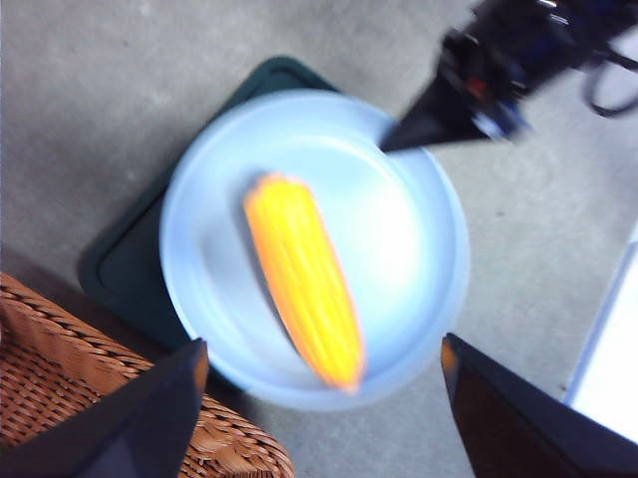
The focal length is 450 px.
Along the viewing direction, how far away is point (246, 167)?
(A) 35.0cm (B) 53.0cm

(A)

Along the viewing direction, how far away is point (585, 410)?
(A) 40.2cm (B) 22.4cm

(A)

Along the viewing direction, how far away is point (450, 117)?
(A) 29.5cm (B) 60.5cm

(A)

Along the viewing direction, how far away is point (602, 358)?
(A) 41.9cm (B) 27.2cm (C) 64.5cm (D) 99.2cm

(A)

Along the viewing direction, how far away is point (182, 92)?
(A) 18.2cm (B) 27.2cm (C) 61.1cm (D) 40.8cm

(D)

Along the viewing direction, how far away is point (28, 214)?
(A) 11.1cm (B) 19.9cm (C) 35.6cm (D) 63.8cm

(C)

